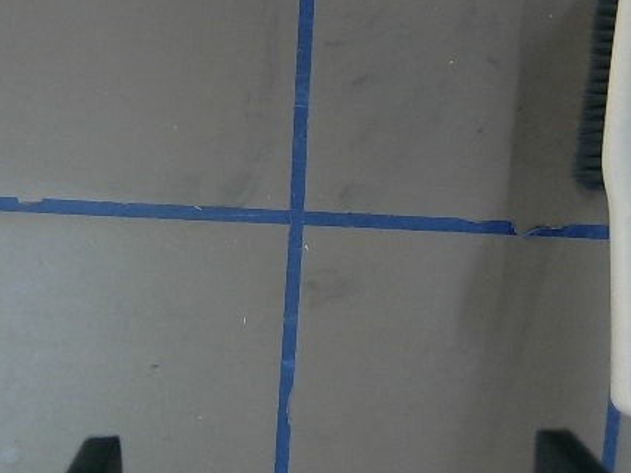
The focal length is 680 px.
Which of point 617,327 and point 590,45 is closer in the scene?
point 617,327

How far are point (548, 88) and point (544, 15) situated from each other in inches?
1.94

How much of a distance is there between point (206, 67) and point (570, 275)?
0.956 ft

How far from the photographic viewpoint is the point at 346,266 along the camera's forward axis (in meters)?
0.47

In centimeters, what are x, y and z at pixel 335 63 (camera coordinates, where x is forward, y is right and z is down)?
(45.5, 1.3, -11.7)

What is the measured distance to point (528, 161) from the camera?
0.48 metres

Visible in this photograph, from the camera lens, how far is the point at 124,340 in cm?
46.6

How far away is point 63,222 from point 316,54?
0.20 m

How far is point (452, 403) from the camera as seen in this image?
495 millimetres

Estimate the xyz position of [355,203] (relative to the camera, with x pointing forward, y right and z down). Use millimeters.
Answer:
(469, 27, -23)

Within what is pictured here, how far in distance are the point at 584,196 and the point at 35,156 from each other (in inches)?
14.89

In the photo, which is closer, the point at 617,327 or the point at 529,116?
the point at 617,327

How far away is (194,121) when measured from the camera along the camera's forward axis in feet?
1.48

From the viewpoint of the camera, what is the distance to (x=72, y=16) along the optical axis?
1.422 ft

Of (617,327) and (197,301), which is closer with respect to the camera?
(617,327)

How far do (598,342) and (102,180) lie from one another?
0.37 m

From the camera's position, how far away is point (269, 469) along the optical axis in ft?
1.60

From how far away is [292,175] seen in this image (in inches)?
18.19

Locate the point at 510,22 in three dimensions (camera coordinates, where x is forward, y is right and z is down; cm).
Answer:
(46.3, 13.2, -14.5)

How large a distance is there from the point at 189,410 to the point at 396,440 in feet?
0.49

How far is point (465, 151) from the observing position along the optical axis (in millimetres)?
471
